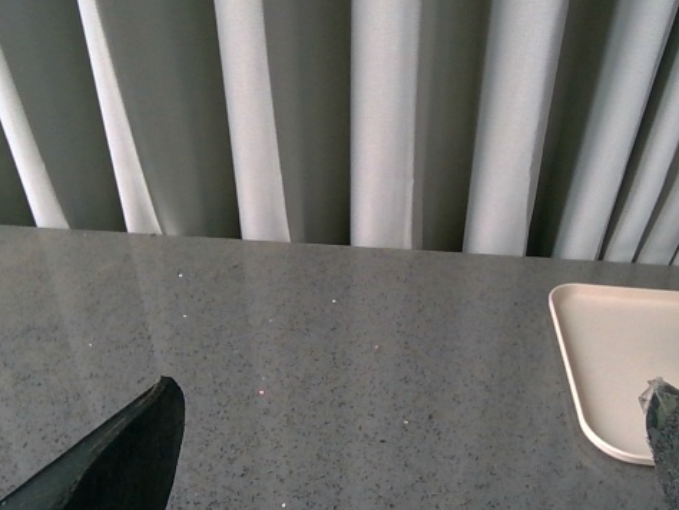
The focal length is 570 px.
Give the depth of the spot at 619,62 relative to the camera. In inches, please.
20.2 inches
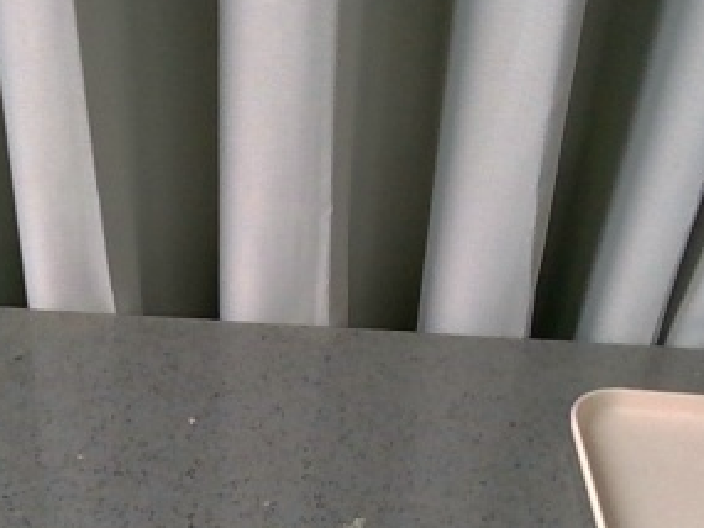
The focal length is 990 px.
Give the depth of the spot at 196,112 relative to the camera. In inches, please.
24.1 inches
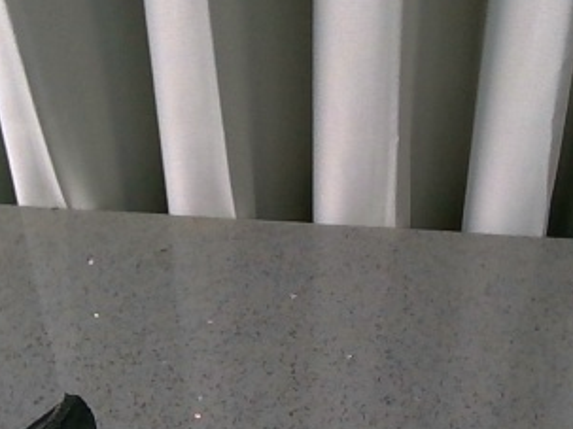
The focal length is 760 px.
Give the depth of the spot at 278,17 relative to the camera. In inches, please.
24.0 inches
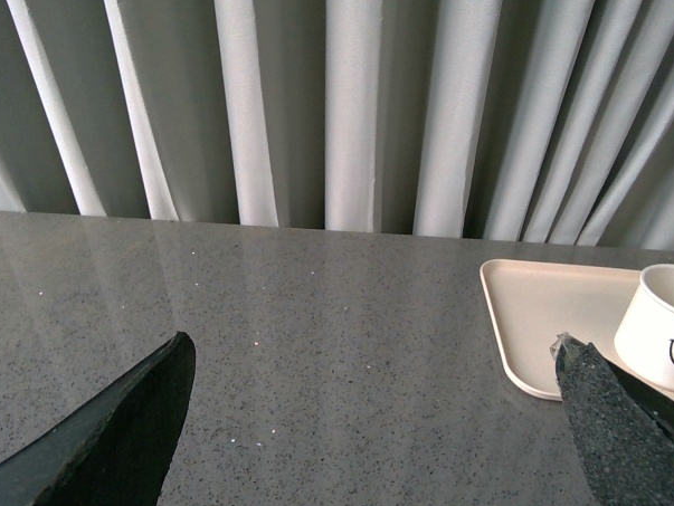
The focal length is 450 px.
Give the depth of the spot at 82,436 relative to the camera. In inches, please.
2.6 inches
